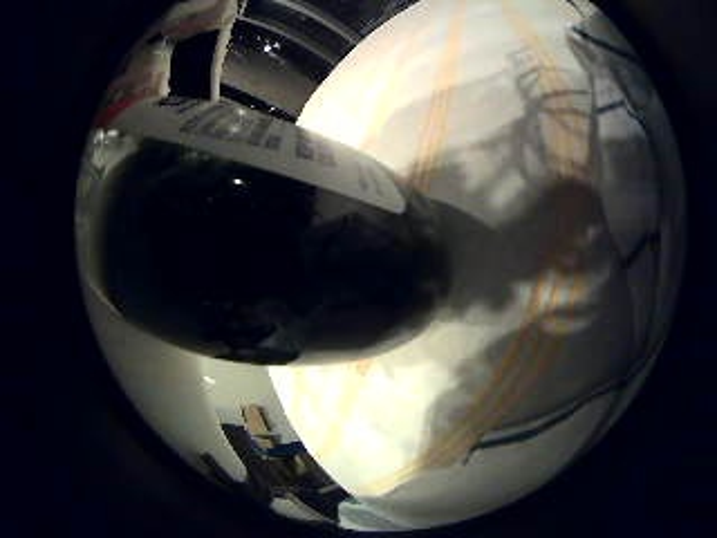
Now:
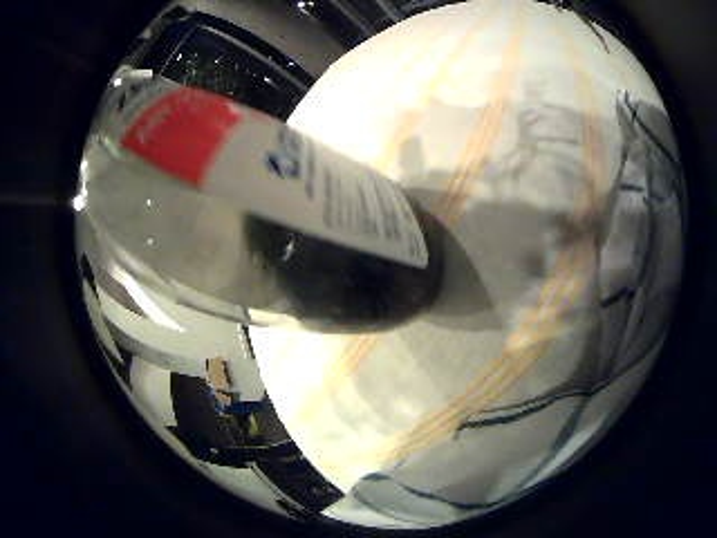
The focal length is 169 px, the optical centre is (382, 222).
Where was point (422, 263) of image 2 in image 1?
moved
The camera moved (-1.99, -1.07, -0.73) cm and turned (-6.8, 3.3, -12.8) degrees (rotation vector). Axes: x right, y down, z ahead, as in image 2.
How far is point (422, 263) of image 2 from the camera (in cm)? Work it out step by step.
Match in image 1: it moved, so can't triangulate
Estimated depth ≈ 6.7 cm
